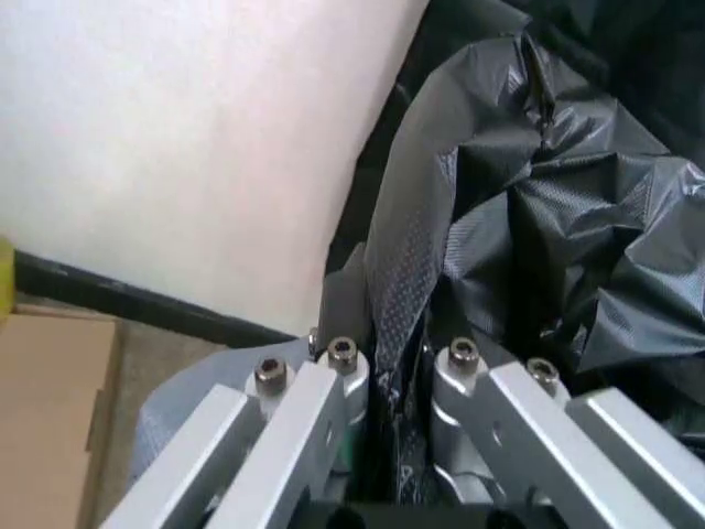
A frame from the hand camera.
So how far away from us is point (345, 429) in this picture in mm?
Roughly 87 millimeters.
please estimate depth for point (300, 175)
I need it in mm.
Roughly 362 millimeters.
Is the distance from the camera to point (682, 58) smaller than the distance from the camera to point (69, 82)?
Yes.
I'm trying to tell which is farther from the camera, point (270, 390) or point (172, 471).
Point (270, 390).
